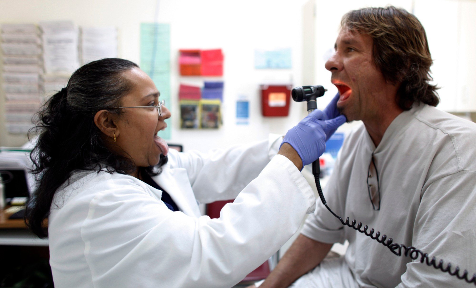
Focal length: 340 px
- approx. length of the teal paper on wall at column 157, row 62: 0.6m
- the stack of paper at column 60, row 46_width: 0.2m
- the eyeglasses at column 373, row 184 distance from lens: 0.9m
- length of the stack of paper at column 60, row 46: 0.3m
